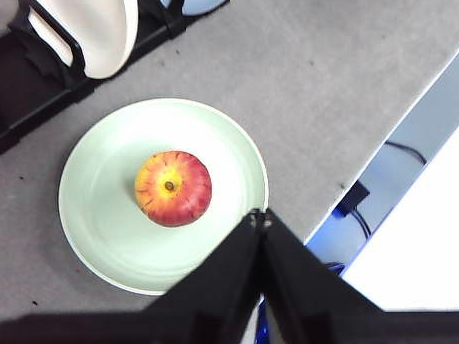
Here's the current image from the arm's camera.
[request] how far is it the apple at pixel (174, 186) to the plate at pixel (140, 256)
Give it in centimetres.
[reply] Approximately 8.3 cm.
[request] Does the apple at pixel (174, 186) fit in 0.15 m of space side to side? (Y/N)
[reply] Y
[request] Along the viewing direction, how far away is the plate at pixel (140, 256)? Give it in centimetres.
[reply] About 43.4 cm.
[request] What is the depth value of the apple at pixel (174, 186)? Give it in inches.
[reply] Maybe 16.1 in.
